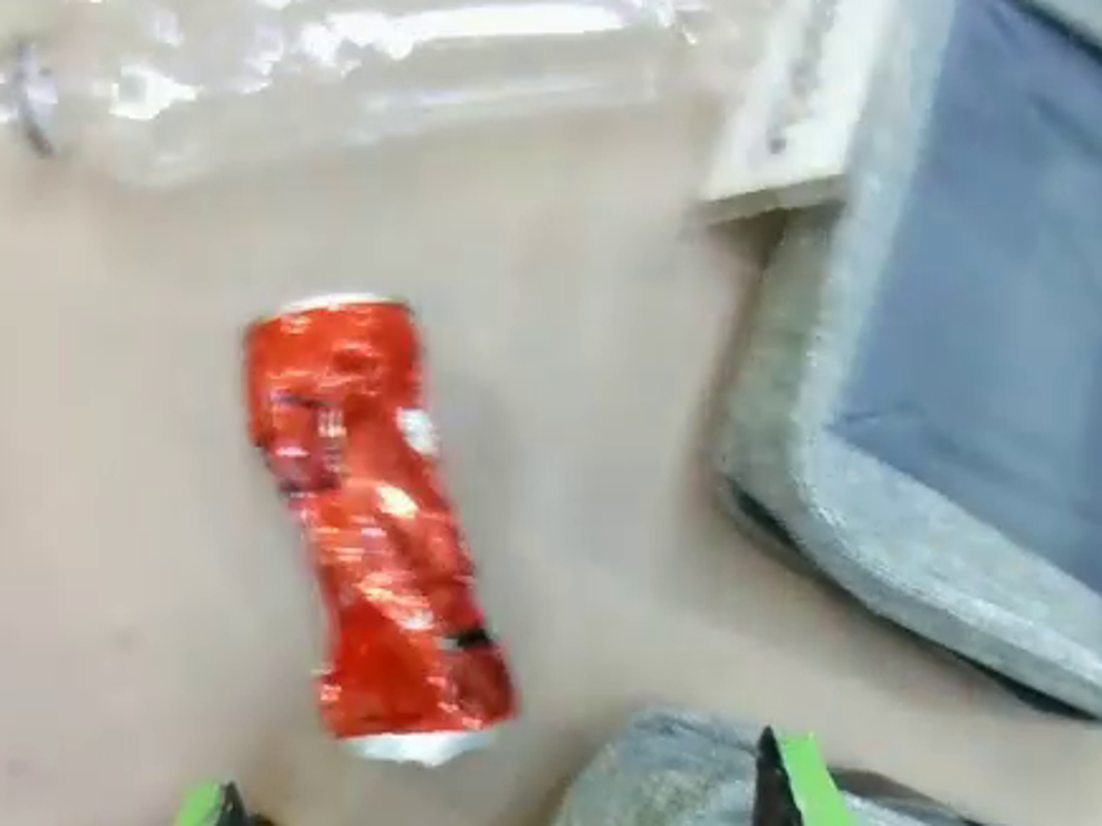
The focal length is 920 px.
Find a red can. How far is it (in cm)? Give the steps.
Pixel: (415, 685)
Edges: (311, 301), (434, 762)
Size in the image = √((434 − 311)² + (762 − 301)²) = 477 px
Physical size ≈ 12.6 cm
Depth = focal length × physical size / size in the image = 920 × 12.6 / 477 = 24.3 cm
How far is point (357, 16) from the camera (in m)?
0.280
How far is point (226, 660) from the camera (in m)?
0.283
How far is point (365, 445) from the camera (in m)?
0.242
